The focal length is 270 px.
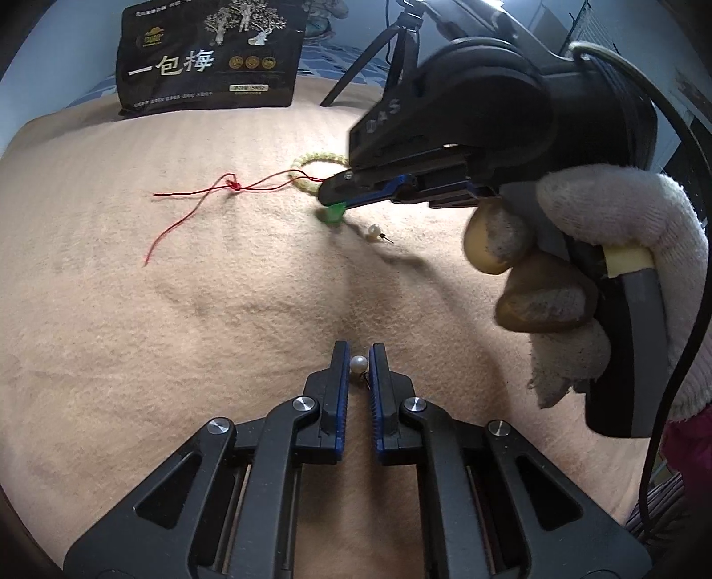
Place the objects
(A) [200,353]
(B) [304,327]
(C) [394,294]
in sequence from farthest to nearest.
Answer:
(C) [394,294] > (B) [304,327] > (A) [200,353]

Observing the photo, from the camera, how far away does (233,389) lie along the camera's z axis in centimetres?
10.2

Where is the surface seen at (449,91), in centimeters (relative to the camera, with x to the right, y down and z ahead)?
(2.7, -5.4, 6.2)

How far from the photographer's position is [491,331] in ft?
0.531

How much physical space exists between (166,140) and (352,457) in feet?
0.951

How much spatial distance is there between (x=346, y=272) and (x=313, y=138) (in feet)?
0.547

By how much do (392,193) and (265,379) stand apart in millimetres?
122

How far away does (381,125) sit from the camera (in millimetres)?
88

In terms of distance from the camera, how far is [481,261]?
0.099 meters

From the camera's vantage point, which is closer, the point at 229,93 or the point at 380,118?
the point at 380,118

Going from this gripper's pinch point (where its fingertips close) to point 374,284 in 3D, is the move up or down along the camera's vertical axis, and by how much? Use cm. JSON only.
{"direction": "up", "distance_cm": 3.3}

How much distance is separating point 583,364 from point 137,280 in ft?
0.669

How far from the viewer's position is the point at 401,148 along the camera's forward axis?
0.335 ft

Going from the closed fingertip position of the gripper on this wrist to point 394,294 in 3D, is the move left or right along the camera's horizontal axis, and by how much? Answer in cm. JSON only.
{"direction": "right", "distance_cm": 2.2}

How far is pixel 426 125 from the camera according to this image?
0.078 m

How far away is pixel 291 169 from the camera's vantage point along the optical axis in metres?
0.202

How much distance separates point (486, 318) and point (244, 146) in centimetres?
23.8

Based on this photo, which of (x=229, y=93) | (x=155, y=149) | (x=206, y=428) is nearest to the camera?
(x=206, y=428)

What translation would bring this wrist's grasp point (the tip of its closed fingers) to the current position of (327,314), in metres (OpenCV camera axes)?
(-0.015, -0.018, 0.007)

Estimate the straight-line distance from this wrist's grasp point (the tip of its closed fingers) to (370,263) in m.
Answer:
0.058

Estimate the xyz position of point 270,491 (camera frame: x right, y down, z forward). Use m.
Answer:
(-0.018, 0.045, 0.044)

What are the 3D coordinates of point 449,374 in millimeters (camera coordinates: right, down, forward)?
(50, 50, 136)

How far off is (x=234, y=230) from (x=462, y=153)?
0.130m

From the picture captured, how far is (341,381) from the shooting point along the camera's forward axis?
94 millimetres

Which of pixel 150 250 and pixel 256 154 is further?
pixel 256 154

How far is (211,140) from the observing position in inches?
8.00

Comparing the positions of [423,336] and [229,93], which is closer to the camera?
[423,336]
